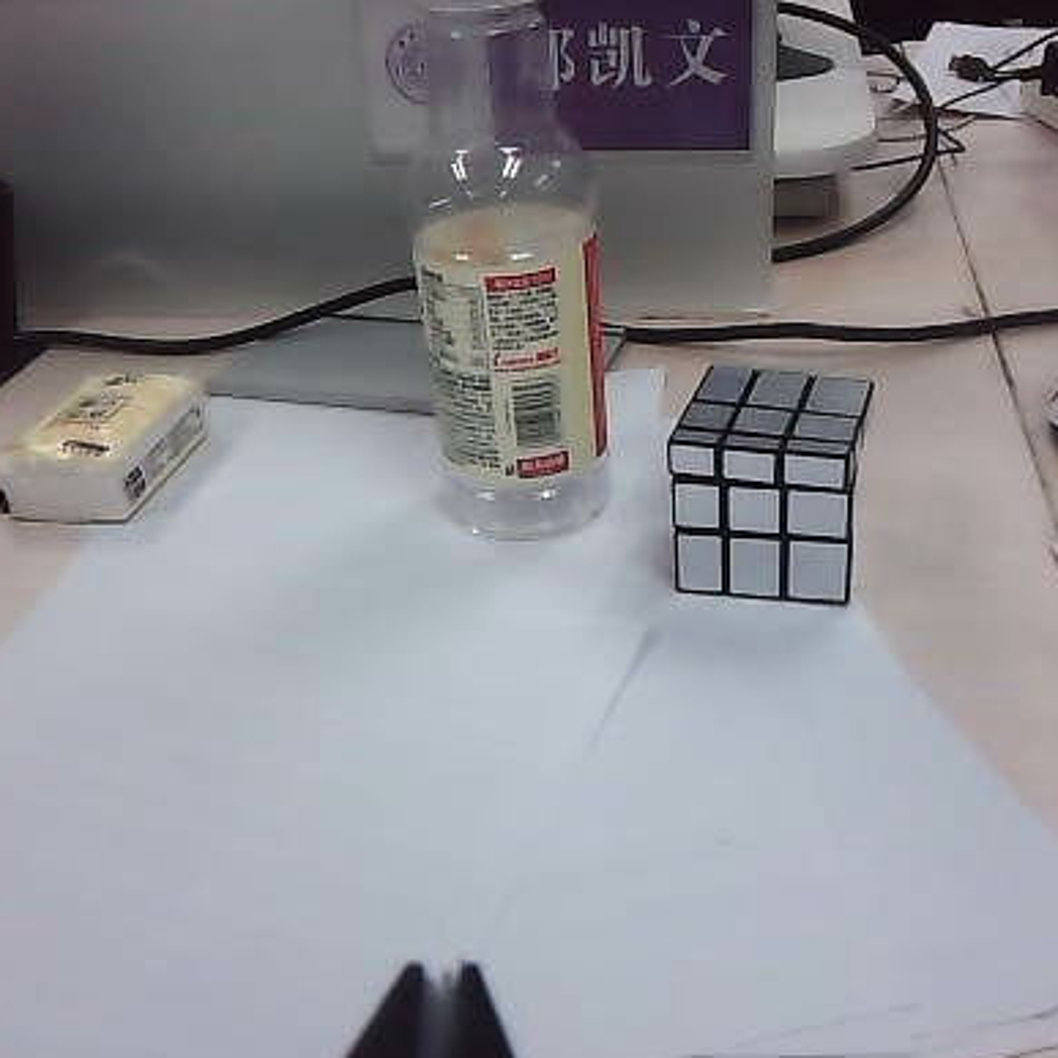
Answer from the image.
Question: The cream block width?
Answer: 7.1 cm

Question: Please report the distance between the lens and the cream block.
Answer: 48.4 cm

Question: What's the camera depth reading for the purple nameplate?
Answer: 55.3 cm

